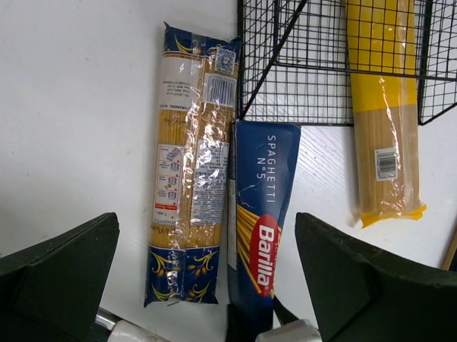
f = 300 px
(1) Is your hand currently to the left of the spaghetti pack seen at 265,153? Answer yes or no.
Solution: Yes
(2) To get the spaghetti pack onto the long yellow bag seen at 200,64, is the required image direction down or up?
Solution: up
